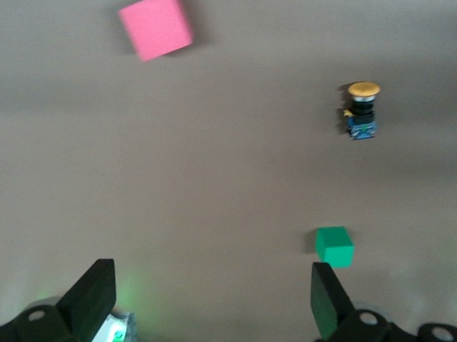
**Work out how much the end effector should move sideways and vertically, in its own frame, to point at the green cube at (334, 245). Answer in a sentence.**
The alignment correction needed for the green cube at (334, 245) in the gripper's own frame is 7.0 in to the right and 5.0 in down.

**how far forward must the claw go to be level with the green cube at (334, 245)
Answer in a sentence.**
The along-axis distance from the fingertips to the green cube at (334, 245) works out to 15.4 in.

